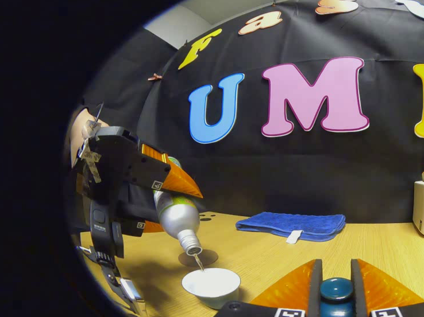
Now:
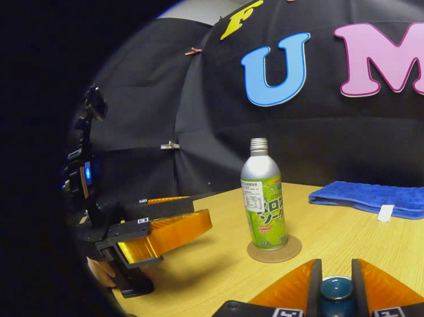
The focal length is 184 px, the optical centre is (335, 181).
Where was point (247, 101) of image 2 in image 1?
[190, 137]
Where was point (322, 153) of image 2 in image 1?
[248, 186]
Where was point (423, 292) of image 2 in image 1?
hidden
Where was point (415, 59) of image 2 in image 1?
[324, 98]
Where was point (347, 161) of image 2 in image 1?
[269, 193]
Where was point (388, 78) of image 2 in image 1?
[300, 118]
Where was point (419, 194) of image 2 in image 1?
[330, 220]
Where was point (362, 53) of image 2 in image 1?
[281, 95]
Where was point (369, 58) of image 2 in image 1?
[286, 100]
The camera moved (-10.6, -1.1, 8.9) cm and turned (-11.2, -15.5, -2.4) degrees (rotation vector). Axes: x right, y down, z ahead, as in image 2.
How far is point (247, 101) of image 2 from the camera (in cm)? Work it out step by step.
In image 1: (190, 137)
Lens distortion: too large to triangulate
Depth ≈ 66.0 cm
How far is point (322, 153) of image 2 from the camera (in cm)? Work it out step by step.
In image 1: (248, 186)
Lens distortion: too large to triangulate
Depth ≈ 65.2 cm
